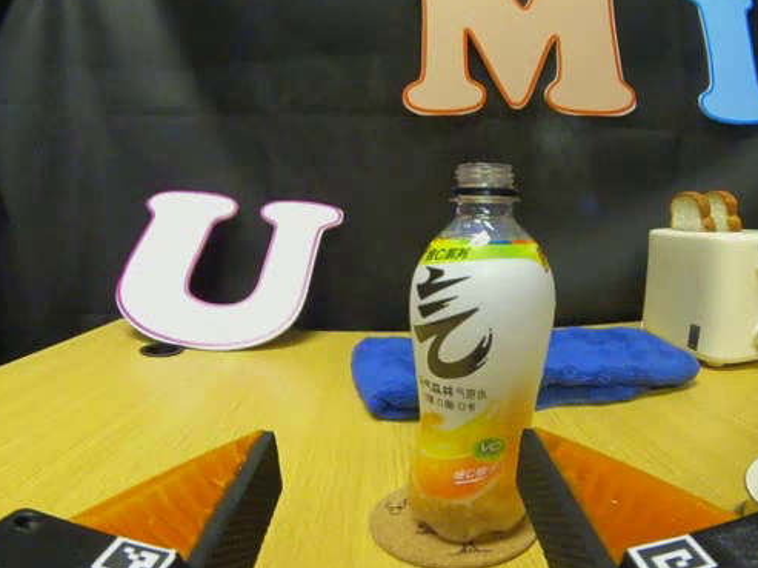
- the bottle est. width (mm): 53
